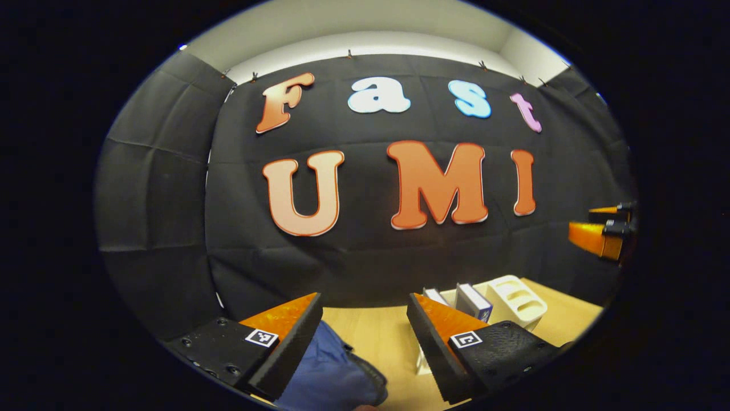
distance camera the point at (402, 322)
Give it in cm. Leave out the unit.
53.0
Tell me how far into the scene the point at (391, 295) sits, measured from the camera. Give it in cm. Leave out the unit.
65.0
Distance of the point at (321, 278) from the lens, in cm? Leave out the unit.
65.0
